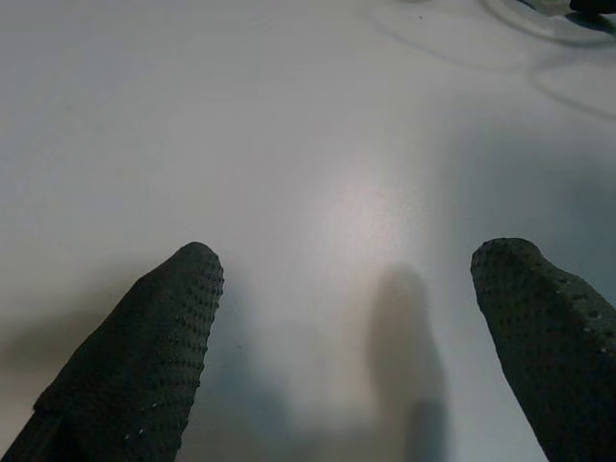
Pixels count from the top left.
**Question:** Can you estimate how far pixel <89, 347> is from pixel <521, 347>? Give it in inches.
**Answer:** 3.1 in

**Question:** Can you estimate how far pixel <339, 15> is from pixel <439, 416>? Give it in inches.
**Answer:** 8.8 in

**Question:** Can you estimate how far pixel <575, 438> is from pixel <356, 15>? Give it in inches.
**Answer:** 9.6 in

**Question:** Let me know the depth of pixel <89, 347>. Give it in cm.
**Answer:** 6.2 cm

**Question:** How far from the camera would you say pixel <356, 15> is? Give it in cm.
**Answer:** 23.9 cm

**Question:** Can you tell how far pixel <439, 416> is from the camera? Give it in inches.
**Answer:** 4.4 in

